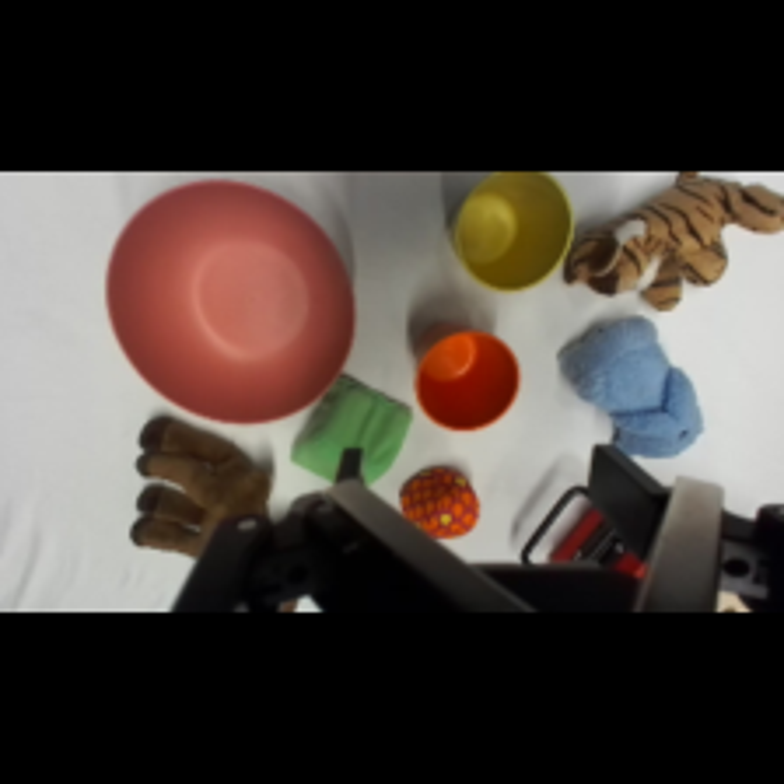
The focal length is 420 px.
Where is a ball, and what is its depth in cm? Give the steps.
Pixel: (439, 502)
Edges: (400, 502), (477, 502)
Size in pixels = 477 − 400 = 77 px
True size ≈ 7.5 cm
Depth = focal length × true size / size in pixels = 420 × 7.5 / 77 = 40.9 cm
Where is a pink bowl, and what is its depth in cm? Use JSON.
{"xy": [229, 299], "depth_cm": 36.0}
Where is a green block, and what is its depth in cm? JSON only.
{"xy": [351, 432], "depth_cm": 37.2}
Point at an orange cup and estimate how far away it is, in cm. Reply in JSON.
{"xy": [467, 379], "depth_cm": 38.8}
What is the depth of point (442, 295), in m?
0.374
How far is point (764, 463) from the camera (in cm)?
46.1
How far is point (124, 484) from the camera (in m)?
0.416
